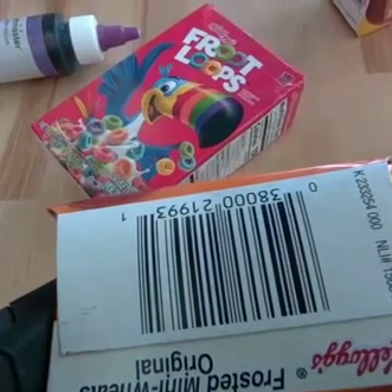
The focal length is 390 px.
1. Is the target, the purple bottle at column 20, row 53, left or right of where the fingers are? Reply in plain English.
Relative to the gripper, the purple bottle at column 20, row 53 is on the left.
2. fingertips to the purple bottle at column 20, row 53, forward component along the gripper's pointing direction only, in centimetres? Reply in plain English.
Along the gripper's pointing direction, the purple bottle at column 20, row 53 lies ahead of the fingertips by 14 centimetres.
